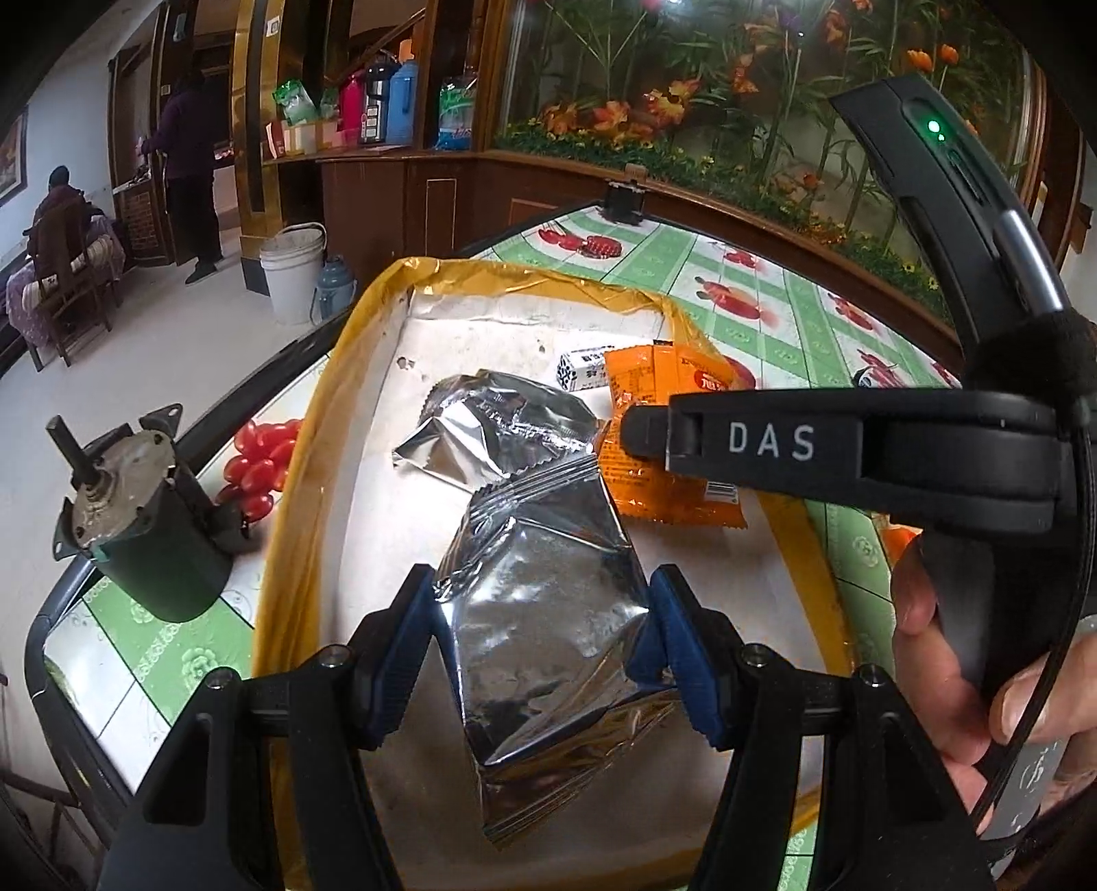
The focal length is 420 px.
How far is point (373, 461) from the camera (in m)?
0.179
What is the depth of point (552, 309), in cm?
26.9
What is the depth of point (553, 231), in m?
0.429
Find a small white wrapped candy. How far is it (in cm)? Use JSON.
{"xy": [583, 367], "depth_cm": 22.3}
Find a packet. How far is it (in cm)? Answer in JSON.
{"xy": [659, 486], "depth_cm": 15.5}
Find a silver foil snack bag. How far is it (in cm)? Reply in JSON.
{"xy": [549, 617], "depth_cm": 10.2}
